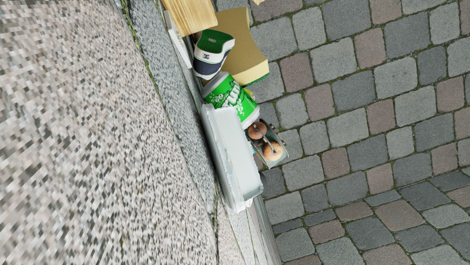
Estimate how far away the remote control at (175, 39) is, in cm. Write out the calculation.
Edges: (163, 11), (191, 68)
Physical size across the view ≈ 13.0 cm
Size in the image = sqrt((191 - 163)^2 + (68 - 11)^2) = 64 px
Focal length ≈ 340 px
Distance from the camera = focal length * physical size / size in the image = 340 * 13.0 / 64 = 69.1 cm
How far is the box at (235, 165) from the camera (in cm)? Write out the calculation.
Edges: (211, 103), (242, 210)
Physical size across the view ≈ 22.2 cm
Size in the image = sqrt((242 - 211)^2 + (210 - 103)^2) = 111 px
Distance from the camera = focal length * physical size / size in the image = 340 * 22.2 / 111 = 68.0 cm
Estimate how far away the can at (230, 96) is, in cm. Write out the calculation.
Edges: (210, 79), (252, 123)
Physical size across the view ≈ 14.7 cm
Size in the image = sqrt((252 - 210)^2 + (123 - 79)^2) = 61 px
Distance from the camera = focal length * physical size / size in the image = 340 * 14.7 / 61 = 81.9 cm
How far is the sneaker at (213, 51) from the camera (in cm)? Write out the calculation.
Edges: (221, 31), (198, 77)
Physical size across the view ≈ 12.5 cm
Size in the image = sqrt((221 - 198)^2 + (77 - 31)^2) = 51 px
Distance from the camera = focal length * physical size / size in the image = 340 * 12.5 / 51 = 83.3 cm
